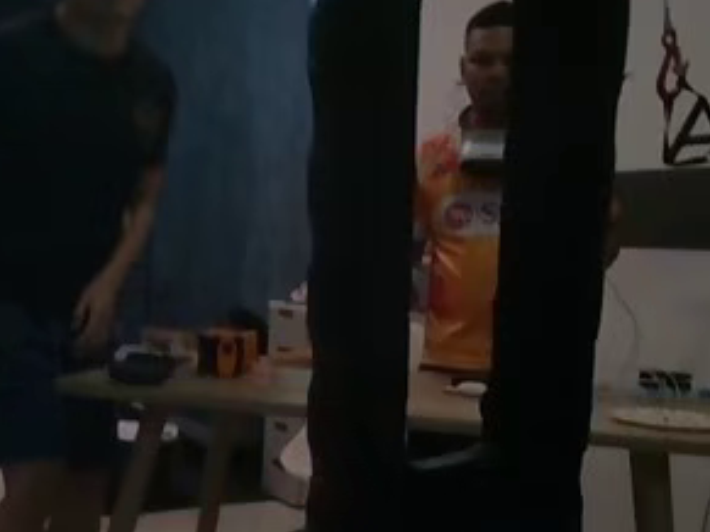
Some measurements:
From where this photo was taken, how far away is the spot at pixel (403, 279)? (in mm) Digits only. 72
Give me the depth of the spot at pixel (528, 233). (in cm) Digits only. 7.8
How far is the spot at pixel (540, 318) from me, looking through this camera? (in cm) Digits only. 7.8
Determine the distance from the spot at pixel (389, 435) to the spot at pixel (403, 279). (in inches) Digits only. 0.5
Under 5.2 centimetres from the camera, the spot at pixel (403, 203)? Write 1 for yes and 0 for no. 0
